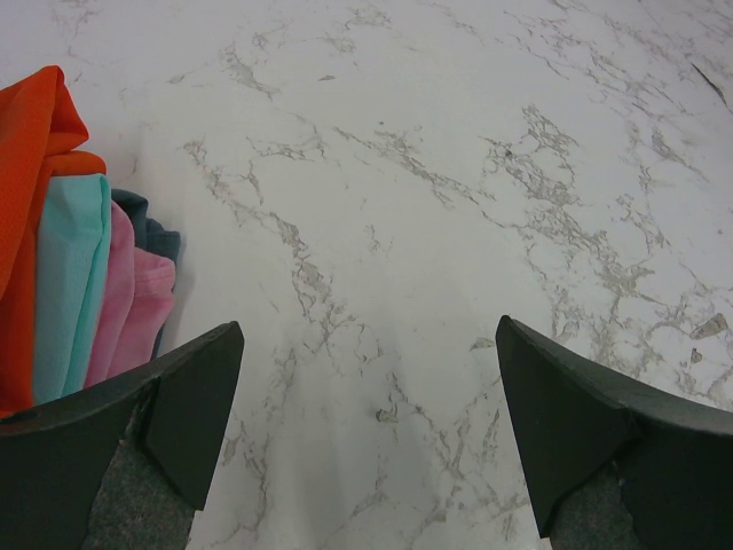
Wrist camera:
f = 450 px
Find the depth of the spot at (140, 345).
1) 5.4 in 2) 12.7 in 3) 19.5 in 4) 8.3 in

4

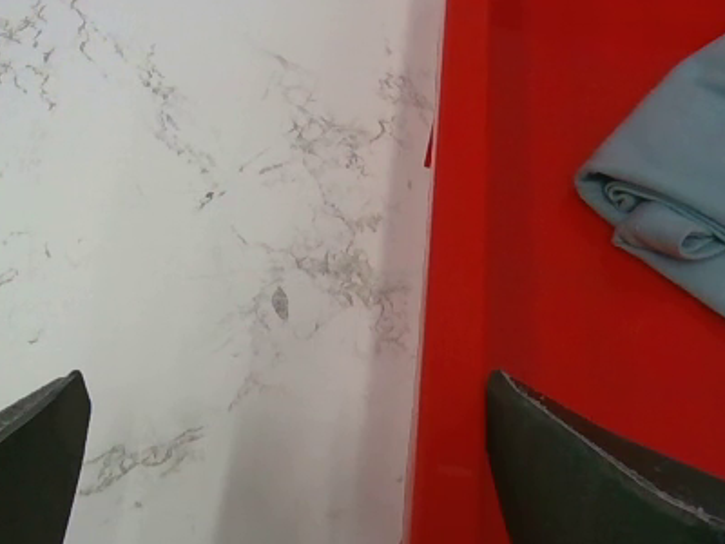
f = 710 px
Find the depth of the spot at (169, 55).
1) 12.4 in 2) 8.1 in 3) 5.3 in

1

